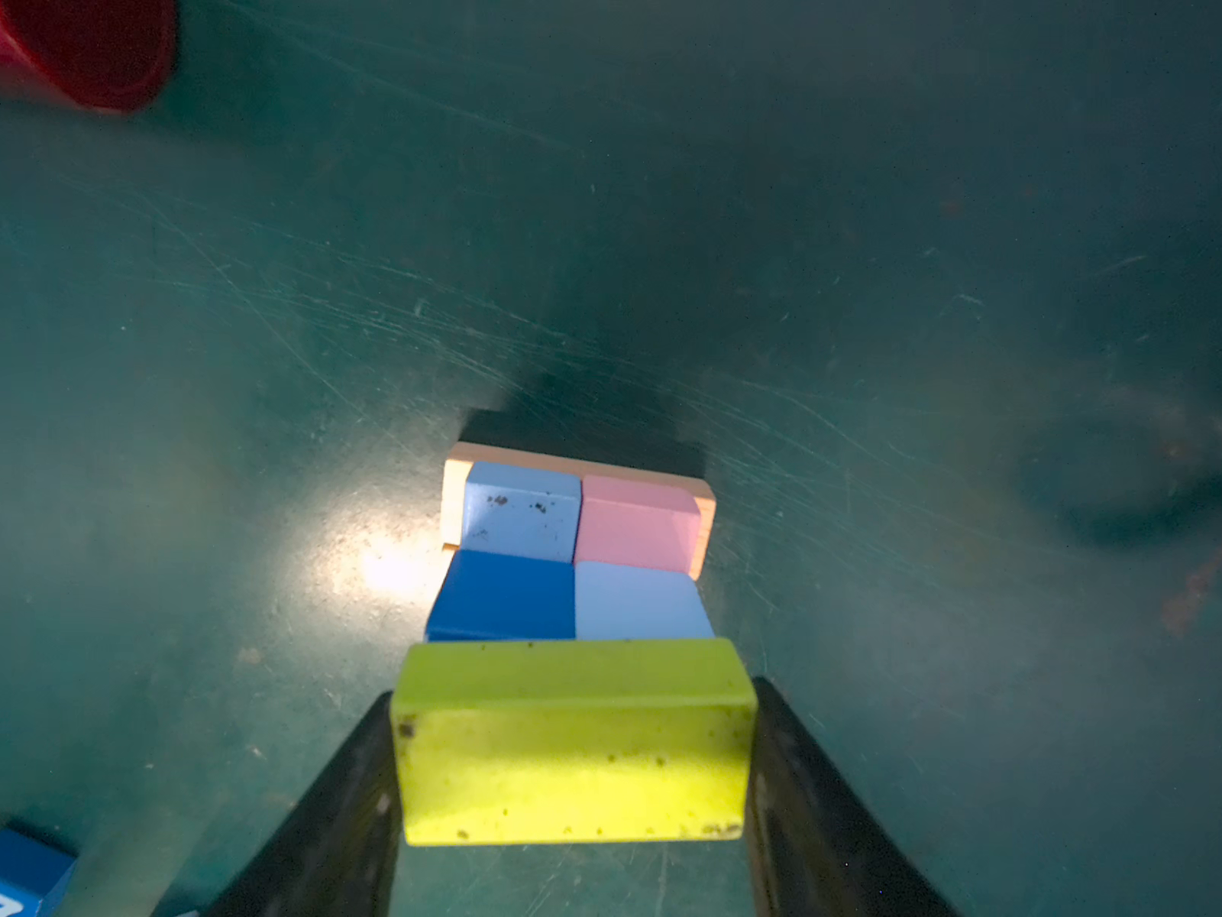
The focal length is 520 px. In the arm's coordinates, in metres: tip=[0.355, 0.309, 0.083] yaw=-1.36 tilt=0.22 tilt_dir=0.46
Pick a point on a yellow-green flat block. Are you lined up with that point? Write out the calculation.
Yellow-green flat block: at (574, 746)
Going straight down, the gripper lands at: (547, 714)
Offset right in the picture ≈ 0.005 m
Offset up in the picture ≈ 0.003 m
Picture right, in the arm's axes = (cos(yaw), sin(yaw)) = (cos(-1.36), sin(-1.36)) = (0.209, -0.978)
Picture up, in the arm's axes = (-sin(yaw), cos(yaw)) = (0.978, 0.209)
Move = offset right × picture right + offset up × picture up = 0.005 × (0.209, -0.978) + 0.003 × (0.978, 0.209) = (0.004, -0.004) m
Target = tip + move = (0.355, 0.309) + (0.004, -0.004) = (0.359, 0.305) m
Length of the move = √(0.004² + (-0.004)²) = 0.006 m
Lined up (within 0.02 m)? 0.006 < 0.02, so yes
